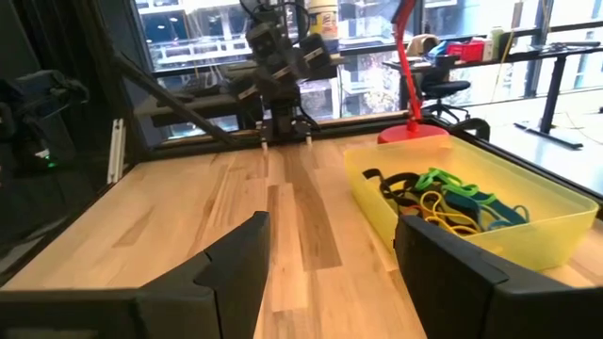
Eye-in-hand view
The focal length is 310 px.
Operator: Measure the sideways offset of the shallow translucent yellow plastic bin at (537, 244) from the jaws. A rough figure will do. Spell it out.
Robot: Right twenty centimetres
Operator: Along the gripper's pointing direction, would the shallow translucent yellow plastic bin lie beyond a 10 centimetres advance?
Robot: Yes
Operator: vertical offset, wrist-cam image, gripper line to the shallow translucent yellow plastic bin
A rough figure will do. Spell it out.
Robot: Down ten centimetres
